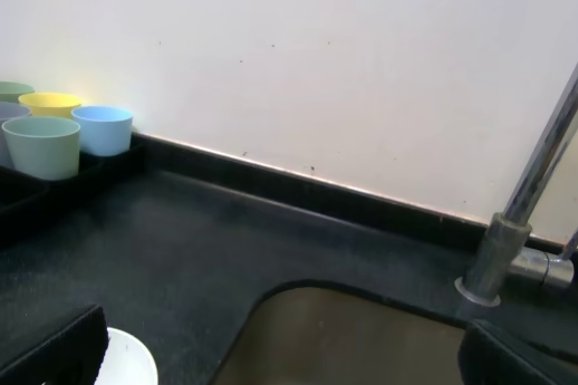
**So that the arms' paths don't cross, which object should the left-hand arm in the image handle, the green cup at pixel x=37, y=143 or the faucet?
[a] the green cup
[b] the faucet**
a

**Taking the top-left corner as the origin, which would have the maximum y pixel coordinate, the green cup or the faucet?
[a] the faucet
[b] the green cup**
a

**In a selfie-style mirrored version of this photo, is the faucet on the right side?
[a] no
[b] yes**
a

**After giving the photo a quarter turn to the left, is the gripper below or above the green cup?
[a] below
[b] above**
b

